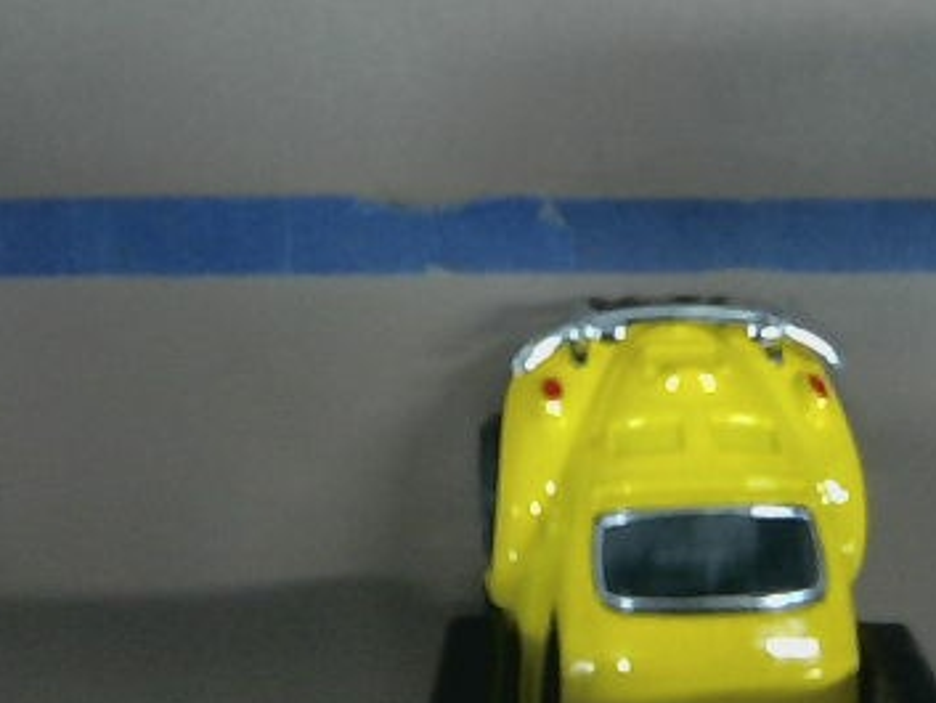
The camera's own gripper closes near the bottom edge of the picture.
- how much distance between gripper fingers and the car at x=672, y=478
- 4.0 cm, roughly.
